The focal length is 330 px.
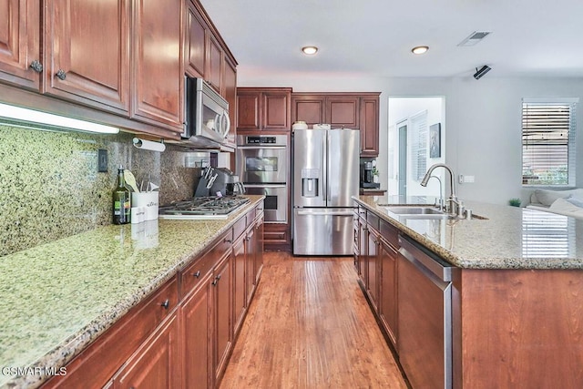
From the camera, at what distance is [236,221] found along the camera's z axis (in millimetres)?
2027

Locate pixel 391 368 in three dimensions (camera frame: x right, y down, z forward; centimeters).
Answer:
(58, 102, 193)

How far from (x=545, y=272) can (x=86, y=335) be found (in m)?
1.30

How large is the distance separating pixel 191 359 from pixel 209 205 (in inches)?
50.2

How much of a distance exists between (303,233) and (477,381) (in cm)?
347

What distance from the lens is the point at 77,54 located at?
3.33ft

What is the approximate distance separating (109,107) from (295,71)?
399 cm

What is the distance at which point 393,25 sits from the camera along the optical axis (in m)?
3.30

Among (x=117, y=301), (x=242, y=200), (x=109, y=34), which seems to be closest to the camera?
(x=117, y=301)

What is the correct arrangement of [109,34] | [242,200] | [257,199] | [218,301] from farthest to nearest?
1. [257,199]
2. [242,200]
3. [218,301]
4. [109,34]

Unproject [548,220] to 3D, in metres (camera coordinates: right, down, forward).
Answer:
(1.39, 0.14, 1.78)

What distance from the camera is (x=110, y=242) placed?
128cm

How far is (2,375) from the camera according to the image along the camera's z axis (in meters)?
0.45

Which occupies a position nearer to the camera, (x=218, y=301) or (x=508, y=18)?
(x=218, y=301)

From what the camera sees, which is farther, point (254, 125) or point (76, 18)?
point (254, 125)

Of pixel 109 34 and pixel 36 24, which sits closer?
pixel 36 24

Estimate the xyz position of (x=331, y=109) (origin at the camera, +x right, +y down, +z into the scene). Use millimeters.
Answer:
(583, -1246, 4840)

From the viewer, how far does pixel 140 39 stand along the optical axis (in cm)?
141

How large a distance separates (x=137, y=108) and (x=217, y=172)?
196 cm

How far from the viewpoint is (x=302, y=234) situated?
4.53m

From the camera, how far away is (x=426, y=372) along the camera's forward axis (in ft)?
4.47

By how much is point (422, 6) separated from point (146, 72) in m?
2.59

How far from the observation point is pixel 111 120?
4.04ft
